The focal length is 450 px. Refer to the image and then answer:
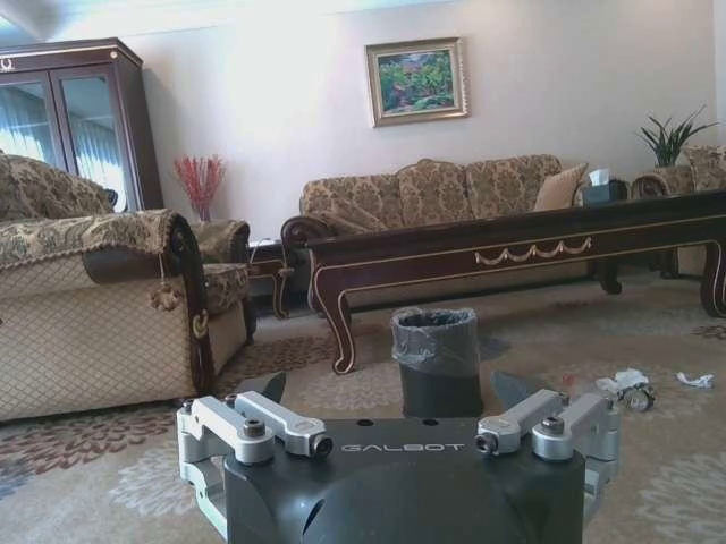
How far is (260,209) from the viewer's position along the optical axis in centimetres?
369.2

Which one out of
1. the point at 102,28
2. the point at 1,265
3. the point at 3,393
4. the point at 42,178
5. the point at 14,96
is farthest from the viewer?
the point at 102,28

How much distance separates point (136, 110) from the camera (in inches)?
130.84

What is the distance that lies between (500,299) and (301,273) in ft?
4.62

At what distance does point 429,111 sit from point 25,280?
3.16 m

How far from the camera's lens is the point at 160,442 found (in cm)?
126.1

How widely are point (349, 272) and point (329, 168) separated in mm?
2250

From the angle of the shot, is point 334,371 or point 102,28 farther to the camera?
point 102,28

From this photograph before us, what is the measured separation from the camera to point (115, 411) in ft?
5.06

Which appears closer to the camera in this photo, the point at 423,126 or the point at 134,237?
the point at 134,237

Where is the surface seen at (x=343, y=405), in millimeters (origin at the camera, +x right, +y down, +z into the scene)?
(-68, 391, 1372)

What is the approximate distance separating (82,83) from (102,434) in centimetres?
284.5

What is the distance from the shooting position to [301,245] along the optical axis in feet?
8.96

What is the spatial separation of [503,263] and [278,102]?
2.68 meters

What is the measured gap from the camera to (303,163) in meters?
3.68

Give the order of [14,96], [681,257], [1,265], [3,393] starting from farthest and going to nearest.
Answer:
[14,96]
[681,257]
[3,393]
[1,265]

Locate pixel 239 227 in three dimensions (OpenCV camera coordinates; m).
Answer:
(-0.630, -0.255, 2.244)

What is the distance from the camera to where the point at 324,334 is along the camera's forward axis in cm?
235.9

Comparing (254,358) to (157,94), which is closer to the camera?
(254,358)

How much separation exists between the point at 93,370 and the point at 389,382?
973 mm

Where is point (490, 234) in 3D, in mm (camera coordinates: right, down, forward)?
(464, -163, 1656)

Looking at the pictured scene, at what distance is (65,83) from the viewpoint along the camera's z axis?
3.14 meters

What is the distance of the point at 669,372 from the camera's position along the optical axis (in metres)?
1.30
